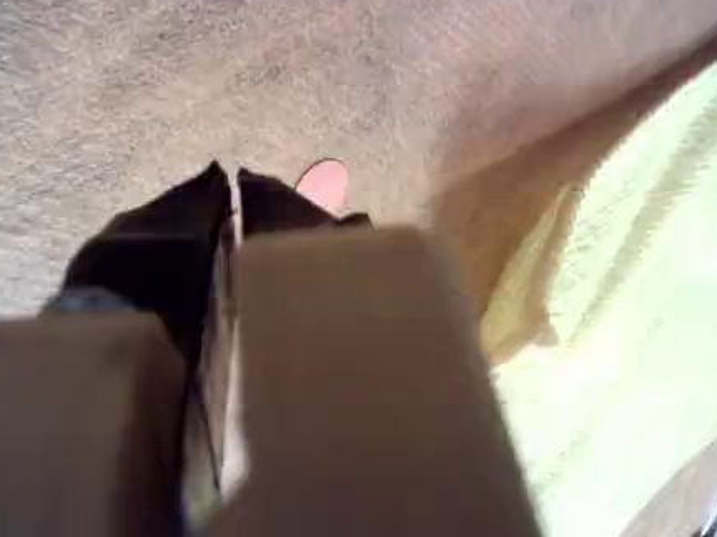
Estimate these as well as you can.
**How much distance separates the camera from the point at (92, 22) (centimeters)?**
Roughly 8.3 cm.

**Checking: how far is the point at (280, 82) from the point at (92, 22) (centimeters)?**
Roughly 2.8 cm.

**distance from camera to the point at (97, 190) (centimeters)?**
Roughly 9.5 cm.

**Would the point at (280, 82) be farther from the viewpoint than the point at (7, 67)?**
Yes.

